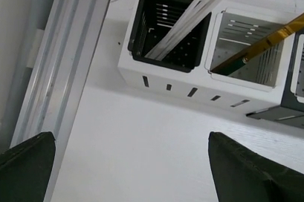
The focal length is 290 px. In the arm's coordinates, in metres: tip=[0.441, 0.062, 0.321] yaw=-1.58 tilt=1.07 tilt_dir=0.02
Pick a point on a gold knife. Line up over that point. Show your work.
Gold knife: at (287, 27)
Going straight down, the gripper lands at: (146, 151)
Gap right in the picture ≈ 0.158 m
Gap up in the picture ≈ 0.127 m
Picture right, in the arm's axes = (cos(yaw), sin(yaw)) = (cos(-1.58), sin(-1.58)) = (-0.009, -1.000)
Picture up, in the arm's axes = (-sin(yaw), cos(yaw)) = (1.000, -0.009)
Move = gap right × picture right + gap up × picture up = 0.158 × (-0.009, -1.000) + 0.127 × (1.000, -0.009) = (0.126, -0.159) m
New position = tip + move = (0.441, 0.062) + (0.126, -0.159) = (0.567, -0.097) m
Length of the move = √(0.126² + (-0.159)²) = 0.203 m
Lined up to begin with (within 0.02 m)? 0.203 ≥ 0.02, so no
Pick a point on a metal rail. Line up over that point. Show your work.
Metal rail: at (60, 58)
Going straight down, the gripper lands at: (146, 151)
Gap right in the picture ≈ -0.146 m
Gap up in the picture ≈ 0.160 m
Picture right, in the arm's axes = (cos(yaw), sin(yaw)) = (cos(-1.58), sin(-1.58)) = (-0.009, -1.000)
Picture up, in the arm's axes = (-sin(yaw), cos(yaw)) = (1.000, -0.009)
Move = gap right × picture right + gap up × picture up = -0.146 × (-0.009, -1.000) + 0.160 × (1.000, -0.009) = (0.161, 0.145) m
New position = tip + move = (0.441, 0.062) + (0.161, 0.145) = (0.602, 0.207) m
Length of the move = √(0.161² + 0.145²) = 0.217 m
Lined up to begin with (within 0.02 m)? 0.217 ≥ 0.02, so no
